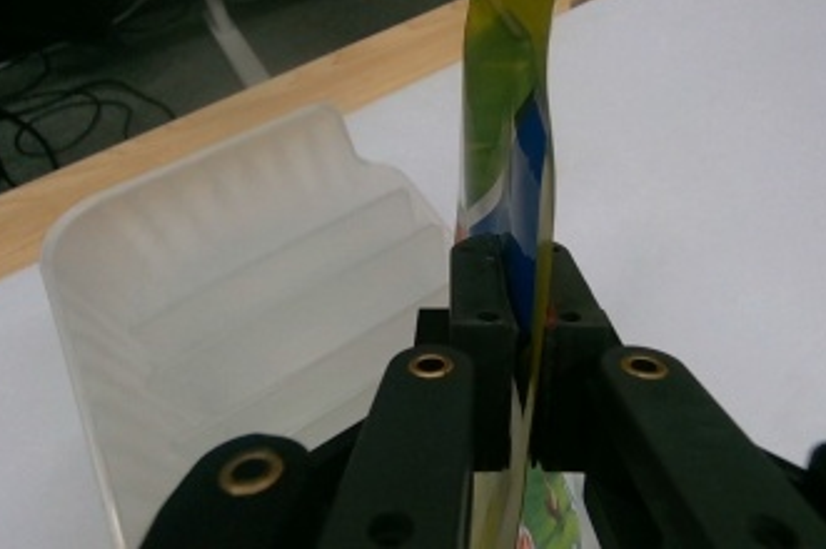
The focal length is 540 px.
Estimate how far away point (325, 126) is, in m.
0.237
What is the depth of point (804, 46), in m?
0.392
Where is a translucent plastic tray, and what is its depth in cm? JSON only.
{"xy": [243, 270], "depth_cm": 24.0}
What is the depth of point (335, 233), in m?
0.240
